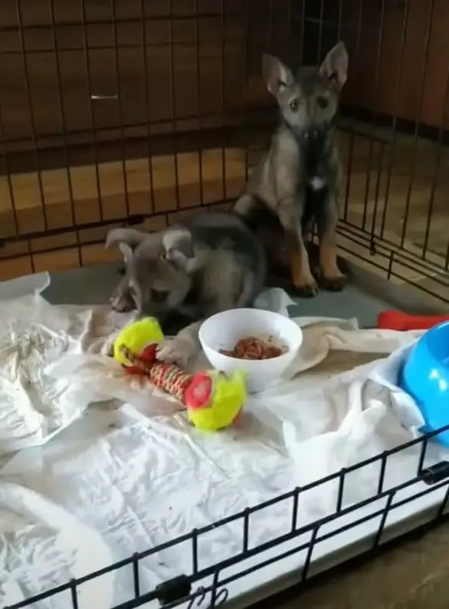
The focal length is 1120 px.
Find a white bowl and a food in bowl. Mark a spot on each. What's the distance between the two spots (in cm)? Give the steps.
White bowl: pixel (247, 327), depth ≈ 142.8 cm
Food in bowl: pixel (254, 349), depth ≈ 137.0 cm
Gap in the image plane ≈ 2.6 cm
Depth gap = 142.8 - 137.0 = 5.8 cm
Distance = √(gap in the image plane² + depth gap²) = √(2.6² + 5.8²) = 6.4 cm
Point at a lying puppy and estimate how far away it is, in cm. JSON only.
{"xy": [188, 274], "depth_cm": 148.0}
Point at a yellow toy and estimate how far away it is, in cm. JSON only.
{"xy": [185, 386], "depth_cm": 131.5}
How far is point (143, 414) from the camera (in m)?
1.305
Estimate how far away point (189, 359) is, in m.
1.399
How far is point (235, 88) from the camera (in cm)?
212.4
